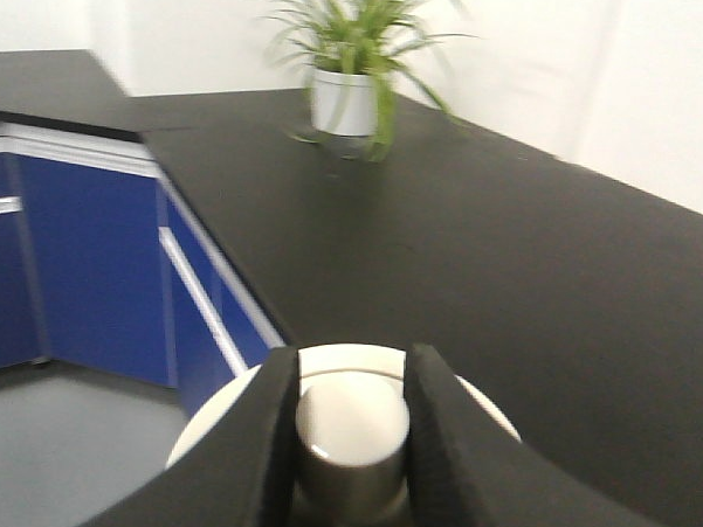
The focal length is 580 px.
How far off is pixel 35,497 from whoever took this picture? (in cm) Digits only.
123.9

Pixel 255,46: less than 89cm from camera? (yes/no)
no

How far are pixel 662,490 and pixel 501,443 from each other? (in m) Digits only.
0.448

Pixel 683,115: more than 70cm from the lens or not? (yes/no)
yes

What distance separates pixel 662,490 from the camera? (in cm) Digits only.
44.6

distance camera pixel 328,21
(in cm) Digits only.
112.7

